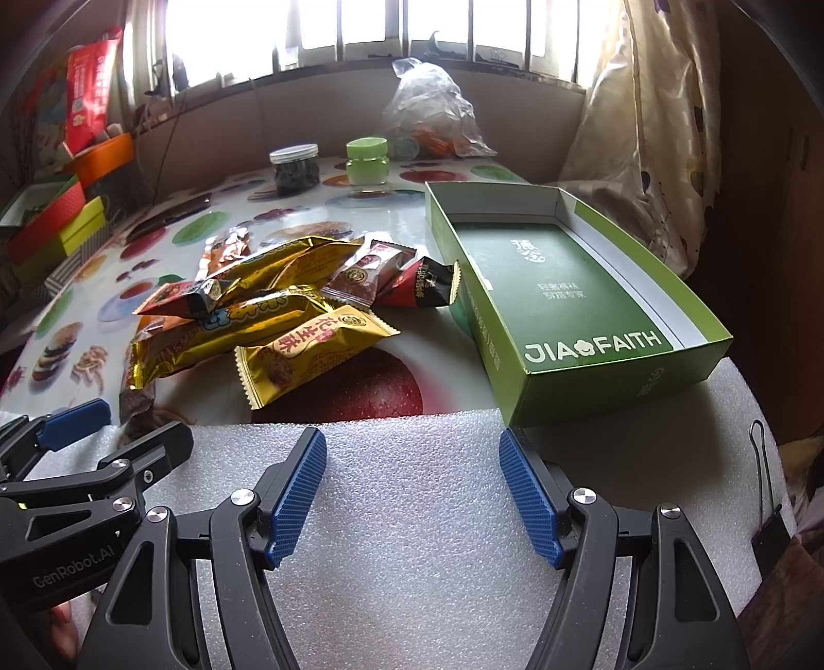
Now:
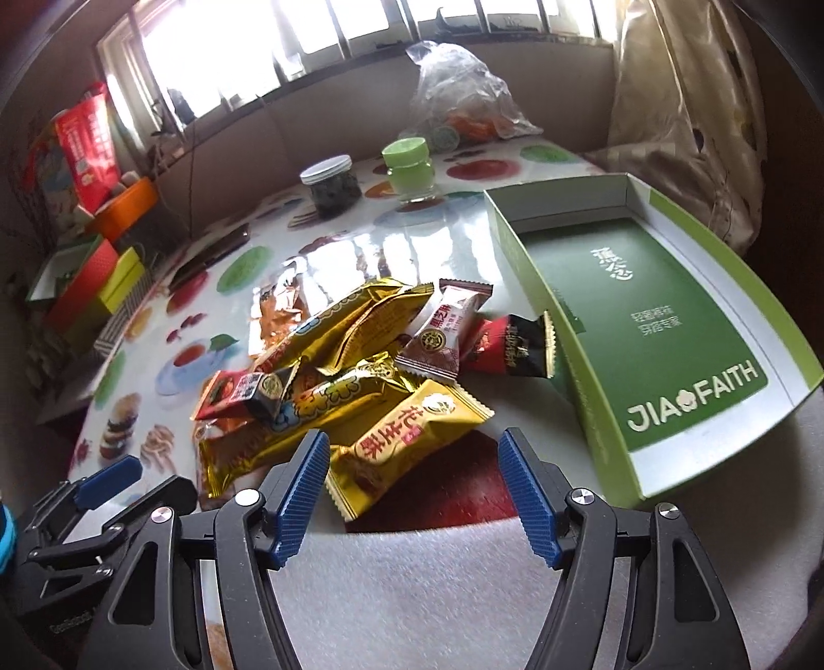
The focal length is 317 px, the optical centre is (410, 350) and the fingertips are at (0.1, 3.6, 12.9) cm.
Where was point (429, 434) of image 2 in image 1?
[340, 338]
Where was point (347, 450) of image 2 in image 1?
[266, 346]
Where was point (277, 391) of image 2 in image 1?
[216, 294]
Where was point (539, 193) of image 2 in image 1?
[476, 192]
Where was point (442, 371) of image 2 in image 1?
[359, 299]
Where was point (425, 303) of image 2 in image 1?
[355, 252]
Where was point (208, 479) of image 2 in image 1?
[134, 375]
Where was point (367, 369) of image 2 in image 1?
[296, 291]
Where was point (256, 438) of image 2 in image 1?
[187, 334]
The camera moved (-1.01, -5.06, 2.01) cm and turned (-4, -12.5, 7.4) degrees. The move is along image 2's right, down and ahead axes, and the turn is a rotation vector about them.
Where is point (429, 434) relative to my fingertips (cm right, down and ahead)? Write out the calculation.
In image 1: (340, 338)
Lens distortion: small
With the camera's turn undone = (340, 338) rotated by (4, 12.5, -7.4) degrees = (408, 321)
Disparity in y = 321 - 434 = -113 px
Pixels from centre = 321 - 350 = -29 px
Depth = (focal length * move down - pixels from centre * move ahead) / disparity = (317 * (-5.06) - (-29) * 2.01) / (-113) = (-1604.02 - (-58.29)) / (-113) = -1545.73 / (-113) = 13.7 cm
Right of the camera = (x - centre x) * depth / focal length = (429 - 410) * 13.7 / 317 = 0.8 cm
Down from the camera = (y - centre y) * depth / focal length = (434 - 350) * 13.7 / 317 = 3.6 cm
Offset = (right, down, depth) - fingertips = (0.8, 3.6, 13.7) - (0.1, 3.6, 12.9) = (0.7, 0.0, 0.8) cm
Between the fingers? maybe
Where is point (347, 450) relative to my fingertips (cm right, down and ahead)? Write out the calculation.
In image 1: (266, 346)
Lens distortion: small
With the camera's turn undone = (266, 346) rotated by (4, 12.5, -7.4) degrees = (342, 338)
Disparity in y = 338 - 450 = -112 px
Pixels from centre = 338 - 350 = -12 px
Depth = (focal length * move down - pixels from centre * move ahead) / disparity = (317 * (-5.06) - (-12) * 2.01) / (-112) = (-1604.02 - (-24.12)) / (-112) = -1579.9 / (-112) = 14.1 cm
Right of the camera: about -2.9 cm
Down from the camera: about 4.7 cm
Offset = (right, down, depth) - fingertips = (-2.9, 4.7, 14.1) - (0.1, 3.6, 12.9) = (-3.0, 1.1, 1.2) cm
Between the fingers? maybe
